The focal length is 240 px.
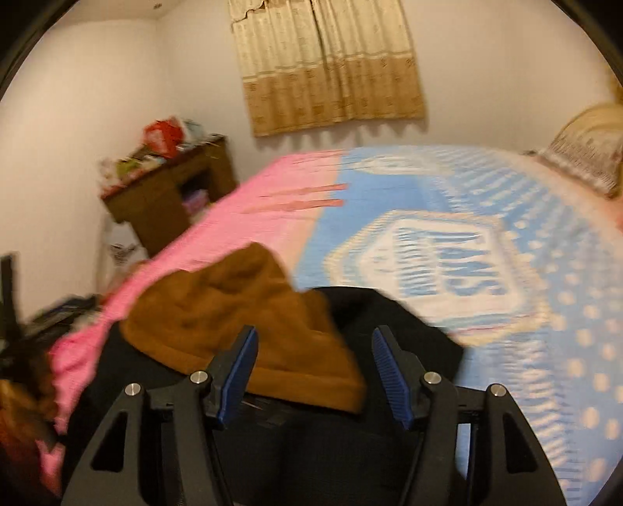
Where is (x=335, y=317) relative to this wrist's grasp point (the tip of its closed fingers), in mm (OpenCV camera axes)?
(19, 18, 122)

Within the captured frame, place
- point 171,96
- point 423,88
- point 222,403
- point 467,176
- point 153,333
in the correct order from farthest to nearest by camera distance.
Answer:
1. point 171,96
2. point 423,88
3. point 467,176
4. point 153,333
5. point 222,403

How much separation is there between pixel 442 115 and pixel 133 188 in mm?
2321

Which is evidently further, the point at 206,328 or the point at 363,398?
the point at 206,328

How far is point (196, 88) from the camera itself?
5.362 ft

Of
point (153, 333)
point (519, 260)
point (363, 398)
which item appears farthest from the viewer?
point (519, 260)

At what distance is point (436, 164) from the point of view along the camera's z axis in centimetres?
74.2

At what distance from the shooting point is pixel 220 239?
1.749 feet

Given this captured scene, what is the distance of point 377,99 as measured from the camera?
4.952 feet

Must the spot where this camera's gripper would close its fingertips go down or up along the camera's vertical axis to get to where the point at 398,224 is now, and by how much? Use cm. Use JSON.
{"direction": "up", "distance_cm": 11.8}

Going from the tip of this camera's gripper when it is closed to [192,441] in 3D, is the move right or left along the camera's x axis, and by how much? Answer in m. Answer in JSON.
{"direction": "left", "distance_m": 0.033}

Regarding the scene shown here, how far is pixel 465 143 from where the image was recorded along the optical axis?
1.51m

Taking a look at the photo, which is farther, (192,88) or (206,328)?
(192,88)

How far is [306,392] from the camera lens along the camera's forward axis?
0.17 m

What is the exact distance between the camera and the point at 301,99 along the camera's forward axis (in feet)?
5.35

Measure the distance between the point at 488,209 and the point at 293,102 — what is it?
6.012ft

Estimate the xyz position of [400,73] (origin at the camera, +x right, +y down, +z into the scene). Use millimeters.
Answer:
(652, -1497, 1328)

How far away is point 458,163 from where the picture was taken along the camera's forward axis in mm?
729

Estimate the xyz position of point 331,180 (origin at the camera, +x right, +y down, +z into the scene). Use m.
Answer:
(0.048, -0.275, 0.739)

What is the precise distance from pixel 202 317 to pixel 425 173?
74.5 cm

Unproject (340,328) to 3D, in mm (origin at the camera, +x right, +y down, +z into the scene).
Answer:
(25, 66, 245)

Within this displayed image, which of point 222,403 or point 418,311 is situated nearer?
point 222,403

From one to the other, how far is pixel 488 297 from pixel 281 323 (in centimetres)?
27.2

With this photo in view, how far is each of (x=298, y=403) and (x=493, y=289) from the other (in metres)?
0.30

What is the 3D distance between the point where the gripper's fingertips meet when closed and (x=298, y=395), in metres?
0.07

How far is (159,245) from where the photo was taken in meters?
1.40

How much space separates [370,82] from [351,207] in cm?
161.3
